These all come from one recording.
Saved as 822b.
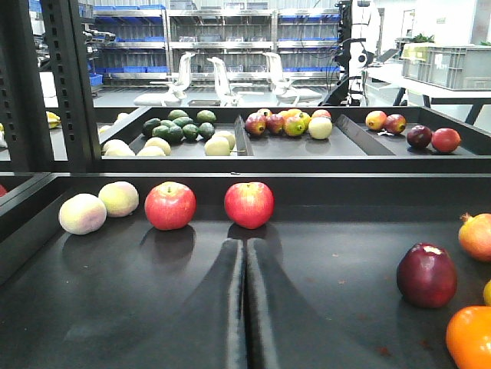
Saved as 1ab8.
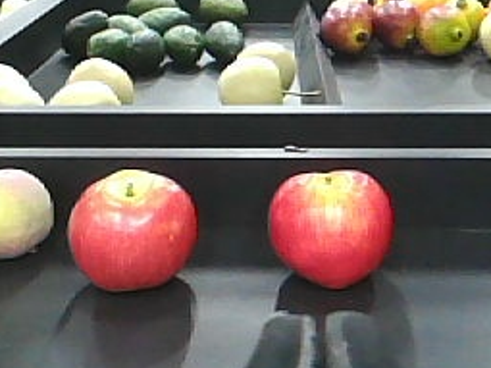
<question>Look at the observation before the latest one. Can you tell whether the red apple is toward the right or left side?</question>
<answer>left</answer>
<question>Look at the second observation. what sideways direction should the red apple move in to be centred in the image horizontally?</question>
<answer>left</answer>
